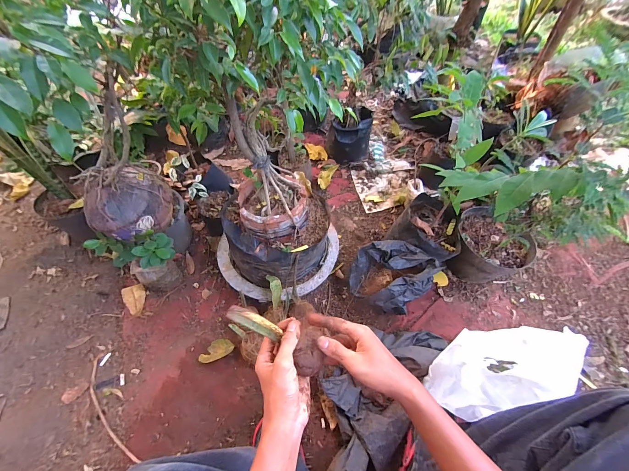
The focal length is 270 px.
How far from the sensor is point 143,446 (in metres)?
0.646

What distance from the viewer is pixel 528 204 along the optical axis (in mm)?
650

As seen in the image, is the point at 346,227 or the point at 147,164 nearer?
the point at 346,227

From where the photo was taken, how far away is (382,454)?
1.850 feet

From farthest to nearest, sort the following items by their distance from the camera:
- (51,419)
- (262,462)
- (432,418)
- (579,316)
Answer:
(579,316) → (51,419) → (432,418) → (262,462)

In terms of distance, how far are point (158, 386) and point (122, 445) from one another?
135 millimetres

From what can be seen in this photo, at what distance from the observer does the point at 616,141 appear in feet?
3.929

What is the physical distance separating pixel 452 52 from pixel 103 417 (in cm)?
156.5

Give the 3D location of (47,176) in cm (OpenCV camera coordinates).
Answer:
(-78.8, -17.4, 80.3)

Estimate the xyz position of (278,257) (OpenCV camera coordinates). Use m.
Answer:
(-0.088, 0.053, 0.665)

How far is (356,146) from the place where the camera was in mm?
1110

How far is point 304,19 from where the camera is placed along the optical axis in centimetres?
36.5

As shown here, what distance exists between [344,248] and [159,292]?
1.978 ft

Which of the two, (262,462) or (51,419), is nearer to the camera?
(262,462)

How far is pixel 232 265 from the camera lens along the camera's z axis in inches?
31.55

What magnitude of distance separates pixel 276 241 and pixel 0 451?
31.62 inches

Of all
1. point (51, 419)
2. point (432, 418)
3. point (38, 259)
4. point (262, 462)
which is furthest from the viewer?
point (38, 259)

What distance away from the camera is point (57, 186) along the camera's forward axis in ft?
2.733

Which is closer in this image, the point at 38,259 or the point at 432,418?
the point at 432,418

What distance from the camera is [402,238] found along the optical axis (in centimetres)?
78.9

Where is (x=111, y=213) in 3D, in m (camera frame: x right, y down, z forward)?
(-0.501, -0.054, 0.669)

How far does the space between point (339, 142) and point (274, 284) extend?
65.8cm

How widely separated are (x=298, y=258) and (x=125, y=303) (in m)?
0.569
